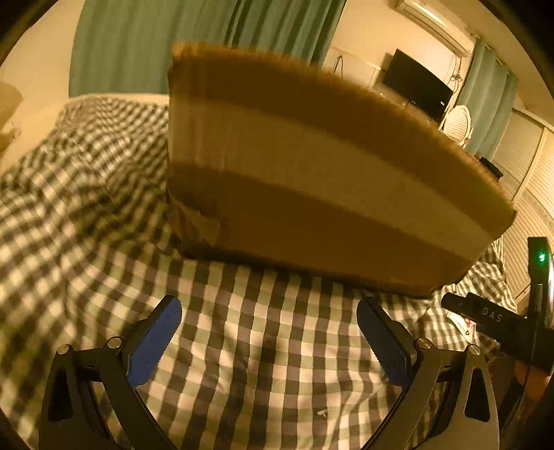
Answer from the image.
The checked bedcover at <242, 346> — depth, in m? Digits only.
0.124
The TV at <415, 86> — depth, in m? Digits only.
1.229
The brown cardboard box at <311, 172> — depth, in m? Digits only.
0.087
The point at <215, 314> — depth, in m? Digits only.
0.131
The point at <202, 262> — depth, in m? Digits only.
0.142
